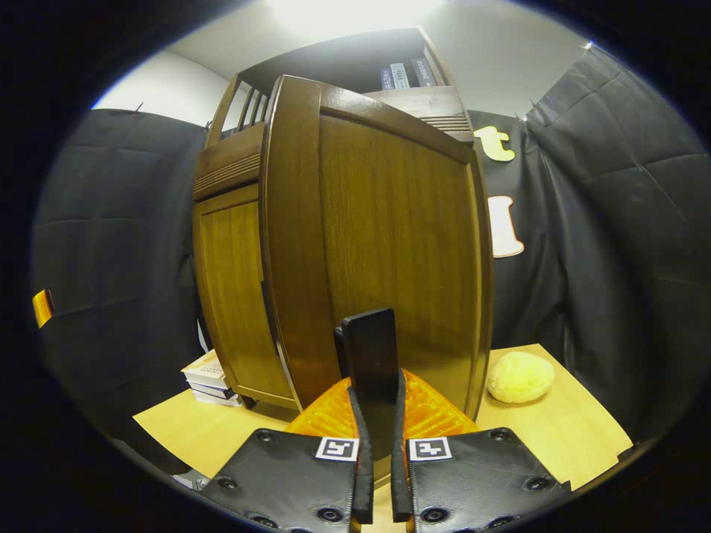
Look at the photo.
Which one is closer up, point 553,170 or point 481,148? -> point 553,170
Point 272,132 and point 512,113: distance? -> ~65.9 inches
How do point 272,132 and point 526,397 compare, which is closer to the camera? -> point 272,132
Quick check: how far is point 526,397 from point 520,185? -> ~42.5 inches
